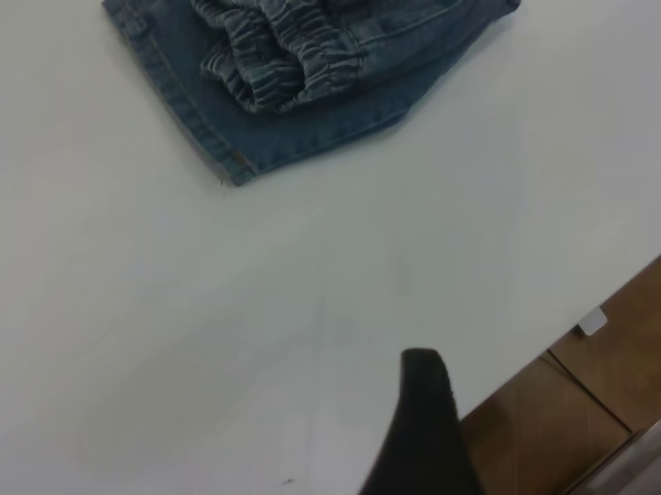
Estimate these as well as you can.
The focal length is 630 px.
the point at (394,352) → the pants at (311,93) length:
0.189 meters.
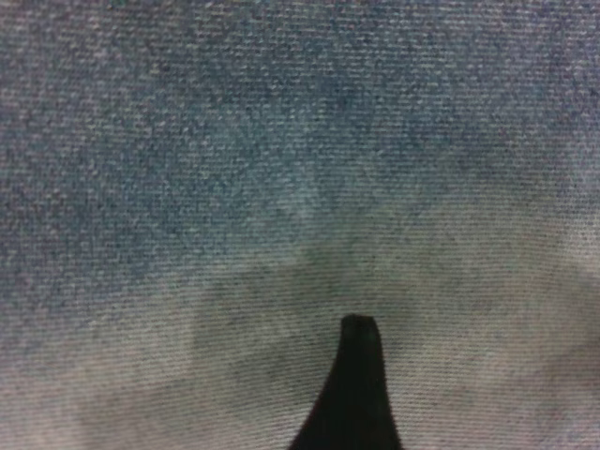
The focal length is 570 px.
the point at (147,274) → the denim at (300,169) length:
0.041 meters.
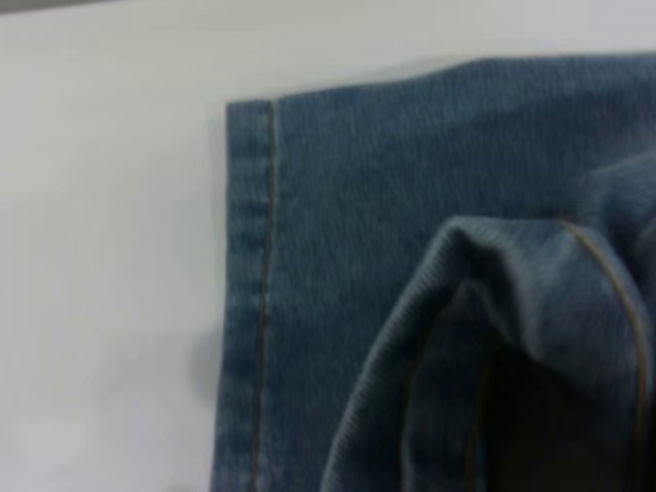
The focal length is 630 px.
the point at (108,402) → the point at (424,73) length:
0.160 meters.
